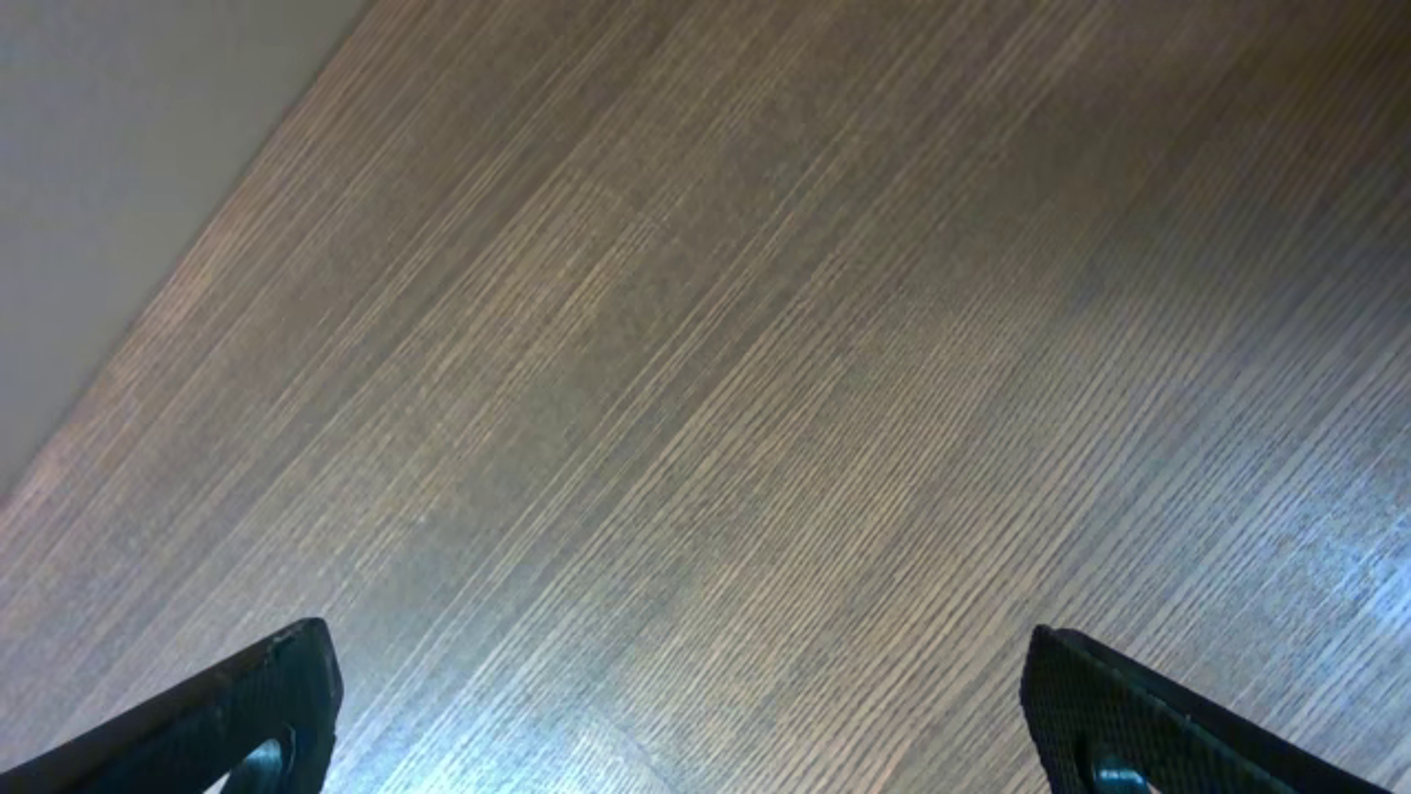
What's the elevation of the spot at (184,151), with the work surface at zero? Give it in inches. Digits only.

1.4

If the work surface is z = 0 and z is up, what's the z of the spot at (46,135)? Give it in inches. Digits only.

3.2

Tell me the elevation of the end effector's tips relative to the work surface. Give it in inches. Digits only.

7.3

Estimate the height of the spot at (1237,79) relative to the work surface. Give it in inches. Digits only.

0.0

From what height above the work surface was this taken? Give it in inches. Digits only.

11.1

